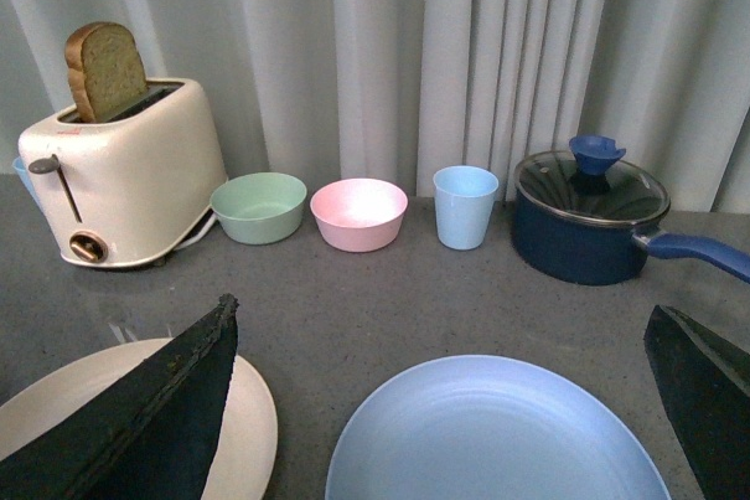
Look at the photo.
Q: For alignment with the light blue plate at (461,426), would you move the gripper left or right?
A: Looks like right.
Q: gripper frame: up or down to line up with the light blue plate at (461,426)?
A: Move down.
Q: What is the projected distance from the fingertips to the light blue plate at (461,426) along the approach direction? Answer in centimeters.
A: Something like 17.0 centimeters.
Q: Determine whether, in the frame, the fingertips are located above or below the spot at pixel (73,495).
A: The fingertips appear above the spot at pixel (73,495) in the frame.
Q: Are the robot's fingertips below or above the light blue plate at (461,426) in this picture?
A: In the picture, the robot's fingertips are above the light blue plate at (461,426).
